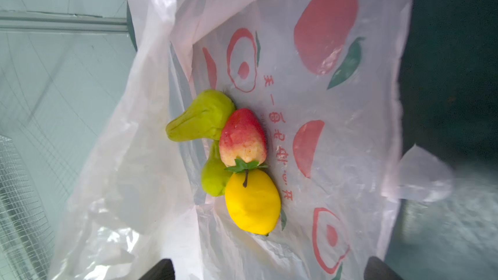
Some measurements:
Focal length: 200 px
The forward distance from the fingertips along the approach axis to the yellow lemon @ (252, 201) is 12.6 centimetres.
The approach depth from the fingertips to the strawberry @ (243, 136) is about 14.2 centimetres.
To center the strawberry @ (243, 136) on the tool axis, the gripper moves 2.3 centimetres to the left and 1.0 centimetres up.
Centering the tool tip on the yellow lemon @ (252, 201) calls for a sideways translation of 1.4 centimetres to the left.
